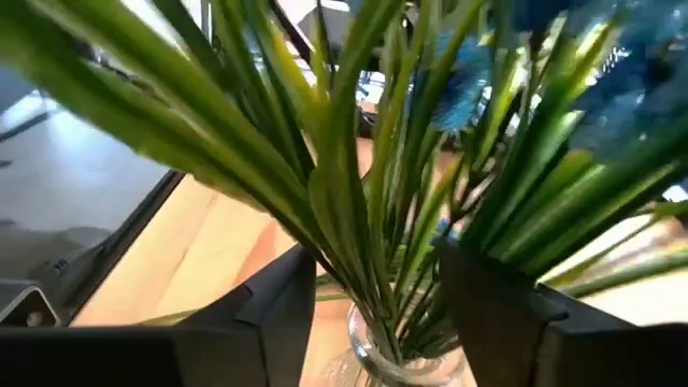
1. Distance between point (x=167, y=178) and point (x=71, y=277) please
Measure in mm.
~162 mm
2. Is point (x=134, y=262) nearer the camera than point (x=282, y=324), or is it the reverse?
Point (x=282, y=324)
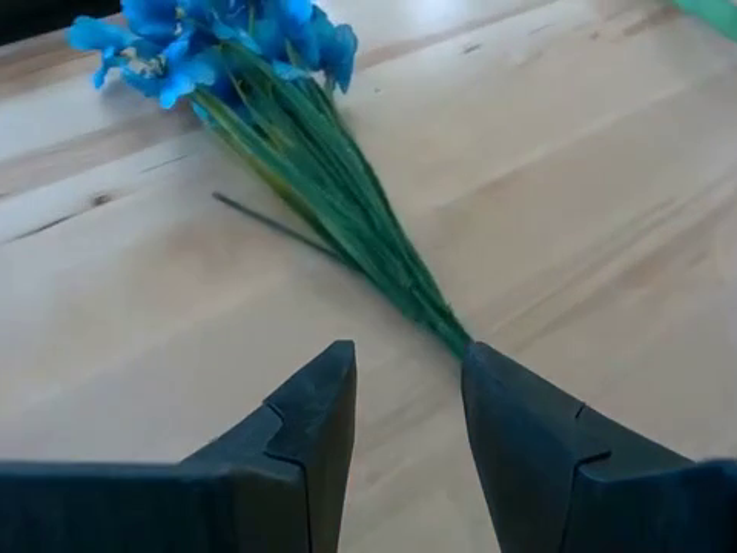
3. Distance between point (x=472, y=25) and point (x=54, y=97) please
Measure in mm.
~214 mm
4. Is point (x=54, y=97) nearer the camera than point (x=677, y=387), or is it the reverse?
Point (x=677, y=387)
